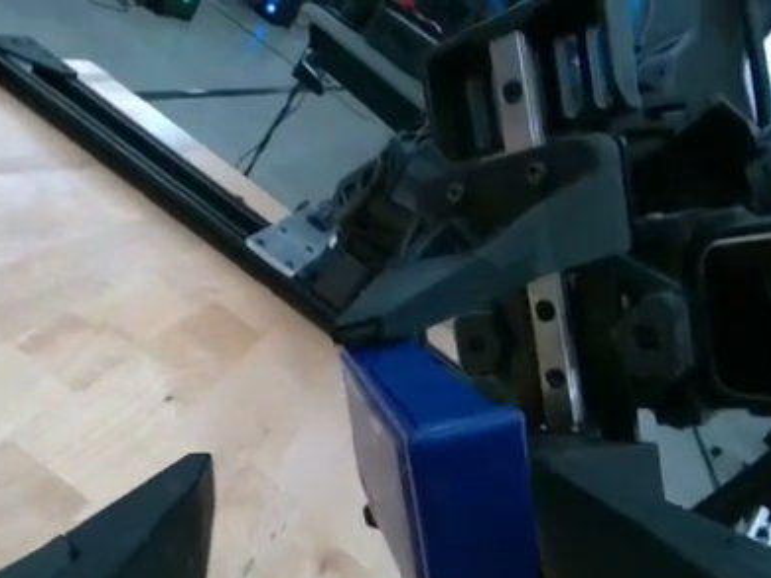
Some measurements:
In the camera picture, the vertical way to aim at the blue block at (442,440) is up.
